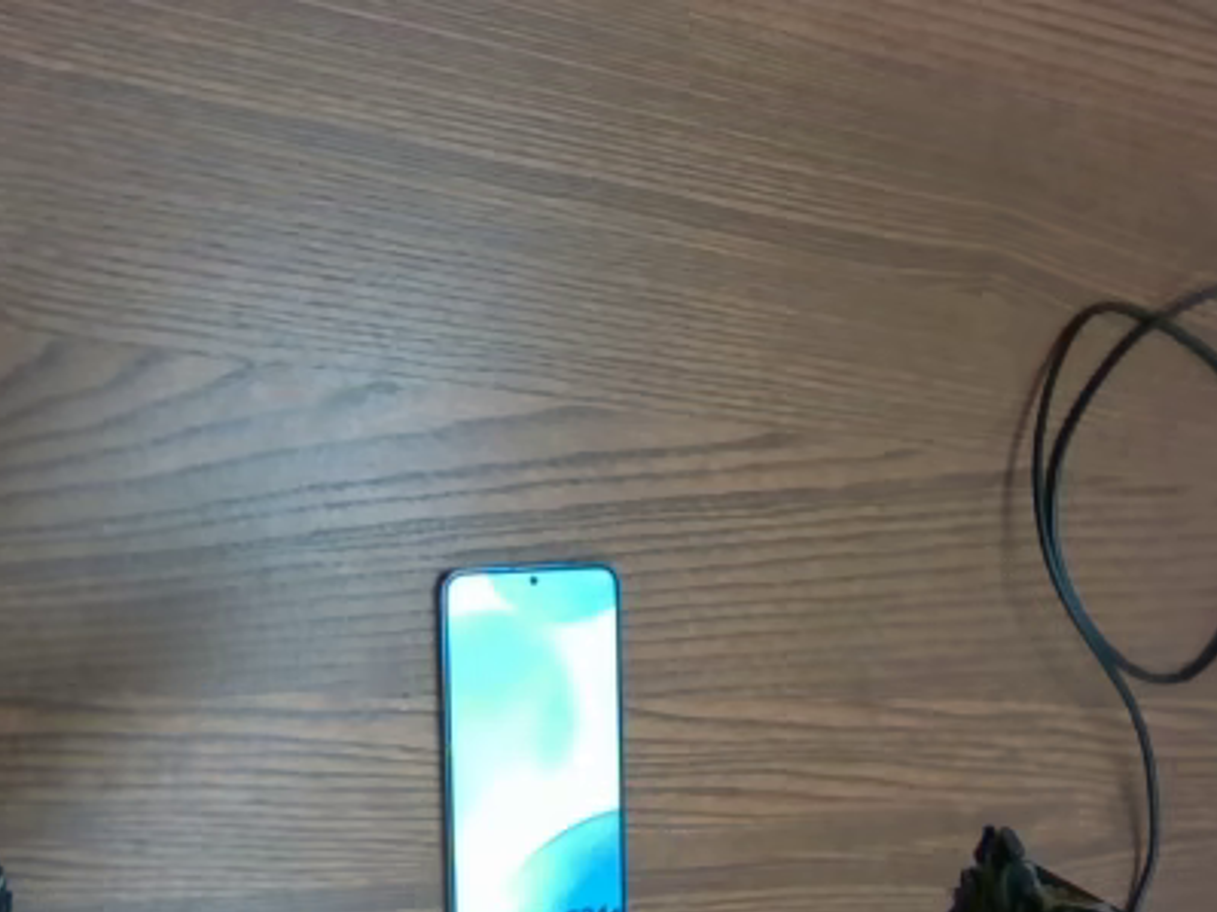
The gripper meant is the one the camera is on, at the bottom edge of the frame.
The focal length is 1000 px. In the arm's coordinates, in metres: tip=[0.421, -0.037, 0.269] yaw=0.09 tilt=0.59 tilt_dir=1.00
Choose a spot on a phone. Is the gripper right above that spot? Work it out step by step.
Phone: pixel (532, 639)
Spot straight below the gripper: (193, 639)
Gap right in the picture ≈ 0.127 m
Gap up in the picture ≈ -0.001 m
Picture right, in the arm's axes = (cos(yaw), sin(yaw)) = (cos(0.09), sin(0.09)) = (0.996, 0.090)
Picture up, in the arm's axes = (-sin(yaw), cos(yaw)) = (-0.090, 0.996)
Move = gap right × picture right + gap up × picture up = 0.127 × (0.996, 0.090) + (-0.001) × (-0.090, 0.996) = (0.127, 0.010) m
Goal = tip + move = (0.421, -0.037) + (0.127, 0.010) = (0.548, -0.027) m
Distance to move = √(0.127² + 0.010²) = 0.127 m
Lined up (within 0.02 m)? 0.127 ≥ 0.02, so no
